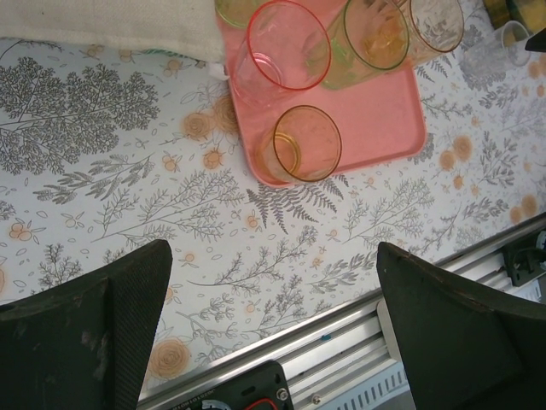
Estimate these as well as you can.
The off-center distance of the tray located at x=376, y=113 from the gripper centerline is 0.138 meters to the right.
In this image, the floral cloth located at x=122, y=157 sits on the gripper's left.
The along-axis distance from the fingertips to the floral cloth located at x=122, y=157 works out to 0.165 meters.
